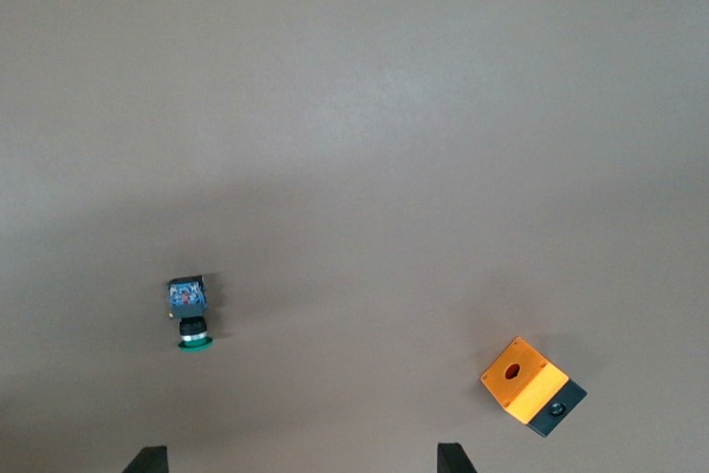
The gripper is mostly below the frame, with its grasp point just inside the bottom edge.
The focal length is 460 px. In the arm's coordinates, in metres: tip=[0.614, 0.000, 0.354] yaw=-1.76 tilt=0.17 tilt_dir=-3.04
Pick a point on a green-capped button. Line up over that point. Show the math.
Green-capped button: at (190, 312)
Where the gripper would land: (304, 251)
Gap right in the picture ~ -0.122 m
Gap up in the picture ~ -0.057 m
Picture right, in the arm's axes = (cos(yaw), sin(yaw)) = (cos(-1.76), sin(-1.76)) = (-0.188, -0.982)
Picture up, in the arm's axes = (-sin(yaw), cos(yaw)) = (0.982, -0.188)
Move = gap right * picture right + gap up * picture up = -0.122 * (-0.188, -0.982) + (-0.057) * (0.982, -0.188) = (-0.033, 0.131) m
New position = tip + move = (0.614, 0.000) + (-0.033, 0.131) = (0.581, 0.131) m
Distance to move = sqrt((-0.033)**2 + 0.131**2) = 0.135 m
Lined up before the move (within 0.02 m)? 0.135 >= 0.02, so no
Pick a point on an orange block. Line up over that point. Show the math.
Orange block: at (532, 383)
Where the gripper would land: (304, 251)
Gap right in the picture ~ 0.242 m
Gap up in the picture ~ -0.137 m
Picture right, in the arm's axes = (cos(yaw), sin(yaw)) = (cos(-1.76), sin(-1.76)) = (-0.188, -0.982)
Picture up, in the arm's axes = (-sin(yaw), cos(yaw)) = (0.982, -0.188)
Move = gap right * picture right + gap up * picture up = 0.242 * (-0.188, -0.982) + (-0.137) * (0.982, -0.188) = (-0.180, -0.212) m
New position = tip + move = (0.614, 0.000) + (-0.180, -0.212) = (0.434, -0.212) m
Distance to move = sqrt((-0.180)**2 + (-0.212)**2) = 0.278 m
Lined up before the move (within 0.02 m)? 0.278 >= 0.02, so no
